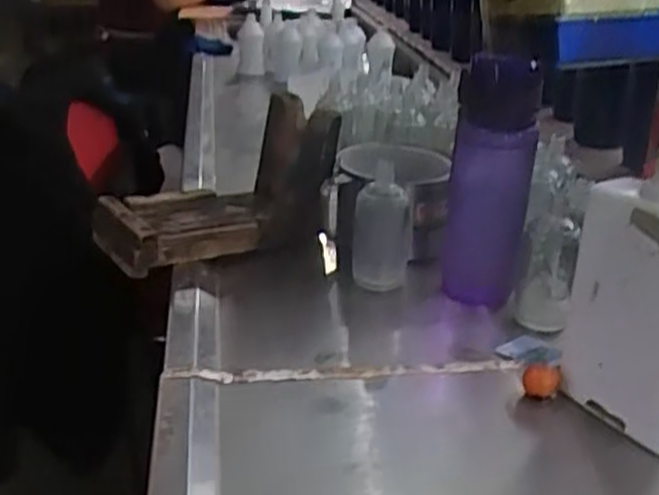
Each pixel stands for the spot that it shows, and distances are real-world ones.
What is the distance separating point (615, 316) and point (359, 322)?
277mm

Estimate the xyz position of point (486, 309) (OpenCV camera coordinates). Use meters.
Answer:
(0.148, 0.058, 0.760)

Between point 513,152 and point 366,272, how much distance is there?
7.10 inches

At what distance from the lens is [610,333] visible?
58.2cm

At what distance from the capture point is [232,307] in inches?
31.17

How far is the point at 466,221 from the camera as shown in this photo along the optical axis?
79.1 centimetres

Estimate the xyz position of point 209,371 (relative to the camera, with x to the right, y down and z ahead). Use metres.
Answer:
(-0.092, 0.095, 0.629)

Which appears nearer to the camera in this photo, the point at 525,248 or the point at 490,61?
the point at 490,61

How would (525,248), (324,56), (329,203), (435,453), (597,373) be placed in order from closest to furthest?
(597,373) < (435,453) < (525,248) < (329,203) < (324,56)

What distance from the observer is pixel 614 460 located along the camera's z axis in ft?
1.944

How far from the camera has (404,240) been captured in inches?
30.59

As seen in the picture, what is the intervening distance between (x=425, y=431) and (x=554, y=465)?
106 millimetres

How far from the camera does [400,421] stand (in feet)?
2.199

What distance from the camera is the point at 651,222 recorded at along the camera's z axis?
541mm

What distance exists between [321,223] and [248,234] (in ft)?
0.263

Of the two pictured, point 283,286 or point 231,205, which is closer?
point 283,286

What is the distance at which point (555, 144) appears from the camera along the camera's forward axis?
2.843 feet

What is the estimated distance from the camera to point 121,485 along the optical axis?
139.7 cm

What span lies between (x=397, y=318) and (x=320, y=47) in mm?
1156

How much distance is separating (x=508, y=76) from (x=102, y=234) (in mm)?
439

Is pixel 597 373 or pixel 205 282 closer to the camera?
pixel 597 373

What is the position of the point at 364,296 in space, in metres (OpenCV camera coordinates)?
(0.035, 0.048, 0.797)

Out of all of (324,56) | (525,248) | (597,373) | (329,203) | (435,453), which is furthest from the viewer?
(324,56)
